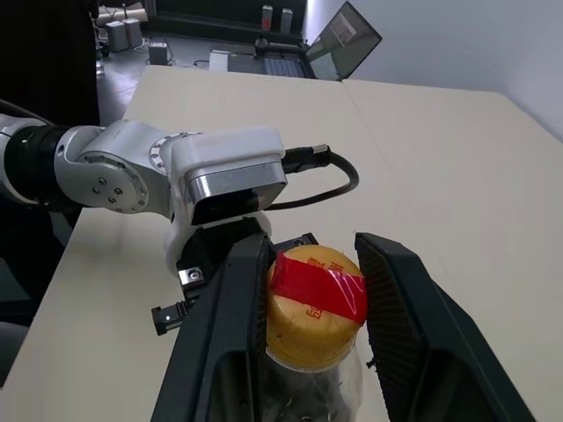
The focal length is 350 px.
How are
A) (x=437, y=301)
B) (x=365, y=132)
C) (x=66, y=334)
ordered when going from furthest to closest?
(x=365, y=132)
(x=66, y=334)
(x=437, y=301)

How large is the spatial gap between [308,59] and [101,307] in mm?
1000

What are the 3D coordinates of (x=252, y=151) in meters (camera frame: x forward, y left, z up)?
(0.140, 0.009, 0.025)

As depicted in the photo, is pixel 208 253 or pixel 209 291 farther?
pixel 208 253

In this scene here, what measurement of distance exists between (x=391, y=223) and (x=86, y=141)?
0.326 metres

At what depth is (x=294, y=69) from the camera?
102.3 cm

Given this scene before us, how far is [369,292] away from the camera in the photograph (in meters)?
0.090

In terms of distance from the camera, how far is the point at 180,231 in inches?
6.83

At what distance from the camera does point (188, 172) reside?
0.136 m

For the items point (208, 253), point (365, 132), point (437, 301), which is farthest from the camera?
point (365, 132)

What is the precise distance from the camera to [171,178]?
150 mm

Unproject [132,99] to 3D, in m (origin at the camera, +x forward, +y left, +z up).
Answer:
(0.557, 0.233, 0.183)

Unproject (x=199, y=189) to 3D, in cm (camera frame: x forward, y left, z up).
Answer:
(13.4, 3.0, 0.9)

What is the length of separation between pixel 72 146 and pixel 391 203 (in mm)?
353

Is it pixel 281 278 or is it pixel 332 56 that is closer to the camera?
pixel 281 278

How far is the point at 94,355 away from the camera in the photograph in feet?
0.836

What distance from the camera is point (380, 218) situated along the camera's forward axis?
41.5cm

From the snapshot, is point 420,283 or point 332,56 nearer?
point 420,283

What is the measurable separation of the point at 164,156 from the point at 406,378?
19.4 centimetres

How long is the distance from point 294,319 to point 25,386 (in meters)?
0.251

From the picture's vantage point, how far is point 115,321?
277 millimetres

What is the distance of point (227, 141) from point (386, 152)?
0.440 m

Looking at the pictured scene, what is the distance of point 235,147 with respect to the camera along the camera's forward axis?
13.9 centimetres
